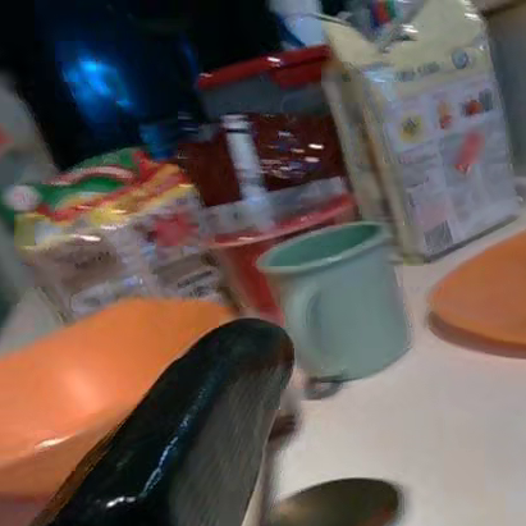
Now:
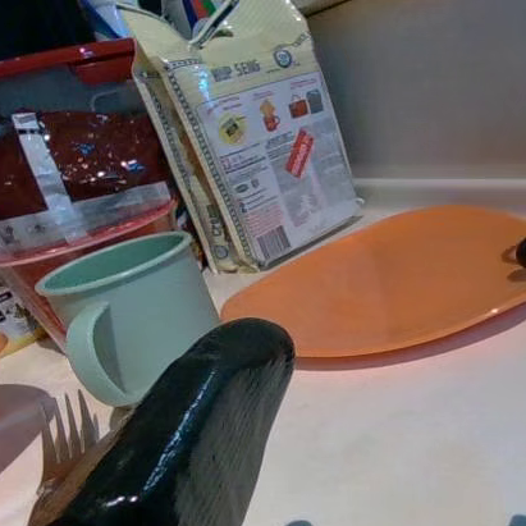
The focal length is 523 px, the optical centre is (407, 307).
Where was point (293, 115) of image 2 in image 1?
[465, 115]
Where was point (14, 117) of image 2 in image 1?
[224, 118]
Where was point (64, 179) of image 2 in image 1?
[261, 173]
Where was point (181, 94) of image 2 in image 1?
[368, 95]
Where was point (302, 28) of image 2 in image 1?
[479, 29]
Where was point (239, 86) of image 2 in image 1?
[419, 87]
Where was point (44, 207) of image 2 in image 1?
[241, 198]
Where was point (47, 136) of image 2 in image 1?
[250, 134]
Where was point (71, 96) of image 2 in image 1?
[265, 99]
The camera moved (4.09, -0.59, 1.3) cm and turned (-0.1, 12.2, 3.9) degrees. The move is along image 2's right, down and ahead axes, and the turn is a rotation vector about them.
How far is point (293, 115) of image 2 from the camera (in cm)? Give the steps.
Same point in image 1: (465, 115)
Lens distortion: small
Without the rotation = (465, 115) rotated by (0.1, -12.2, -3.9) degrees = (340, 114)
Parallax in x = 340 - 293 = 47 px
Pixels from centre = 340 - 407 = -67 px
Depth = (focal length · move right - pixels from centre · move ahead) / parallax = (523 · 4.09 - (-67) · 1.3) / 47 = (2139.07 - (-87.1)) / 47 = 2226.17 / 47 = 47.4 cm
